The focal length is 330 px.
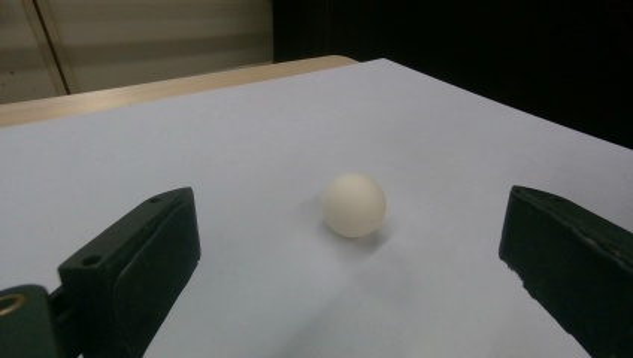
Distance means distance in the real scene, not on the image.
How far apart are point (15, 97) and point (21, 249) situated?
130.2 centimetres

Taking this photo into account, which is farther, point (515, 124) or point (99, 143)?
point (515, 124)

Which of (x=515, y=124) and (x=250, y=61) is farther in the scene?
(x=250, y=61)

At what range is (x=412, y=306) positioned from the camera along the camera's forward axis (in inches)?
6.77

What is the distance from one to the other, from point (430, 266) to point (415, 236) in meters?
0.024

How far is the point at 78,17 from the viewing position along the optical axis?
111.3 centimetres

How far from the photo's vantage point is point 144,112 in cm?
30.5

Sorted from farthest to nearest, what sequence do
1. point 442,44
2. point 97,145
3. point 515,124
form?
point 442,44 → point 515,124 → point 97,145

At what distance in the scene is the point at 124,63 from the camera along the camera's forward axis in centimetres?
127.4

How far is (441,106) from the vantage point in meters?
0.402

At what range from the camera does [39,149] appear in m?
0.241

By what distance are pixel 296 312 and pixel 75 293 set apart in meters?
0.125

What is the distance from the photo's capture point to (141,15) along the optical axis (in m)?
1.236

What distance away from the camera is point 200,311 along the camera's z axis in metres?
0.156

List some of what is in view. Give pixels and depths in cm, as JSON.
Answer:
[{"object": "egg", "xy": [354, 205], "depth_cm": 18.4}]

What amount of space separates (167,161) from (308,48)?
47.50 inches

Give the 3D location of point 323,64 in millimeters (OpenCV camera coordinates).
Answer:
(11, -193, 547)

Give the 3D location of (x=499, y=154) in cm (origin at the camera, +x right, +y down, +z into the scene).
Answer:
(18.2, -2.5, 32.1)
